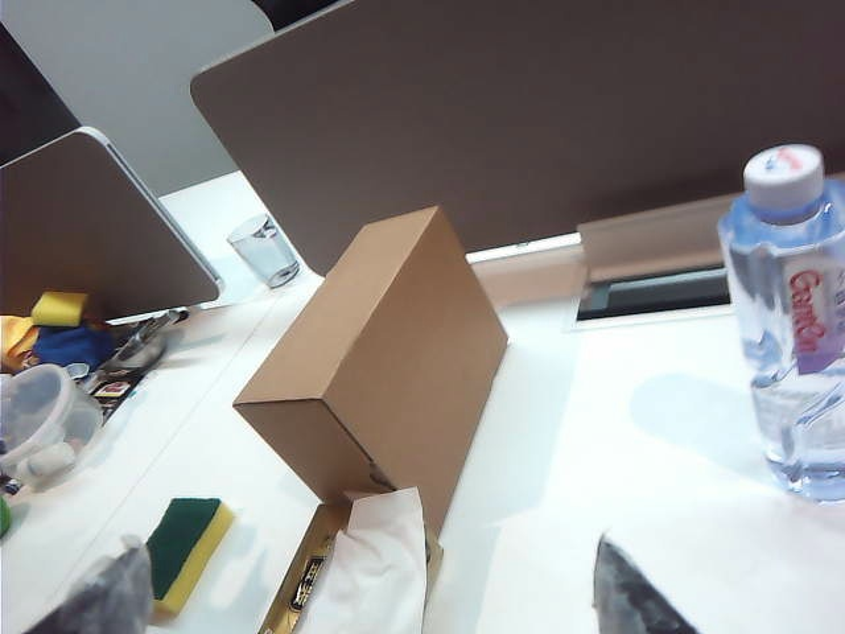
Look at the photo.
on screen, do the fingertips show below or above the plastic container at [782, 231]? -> below
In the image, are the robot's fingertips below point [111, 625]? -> no
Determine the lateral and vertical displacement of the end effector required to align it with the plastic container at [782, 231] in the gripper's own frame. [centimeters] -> 16.9 cm right, then 3.2 cm down
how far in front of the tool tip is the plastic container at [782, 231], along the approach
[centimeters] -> ~20.1 cm
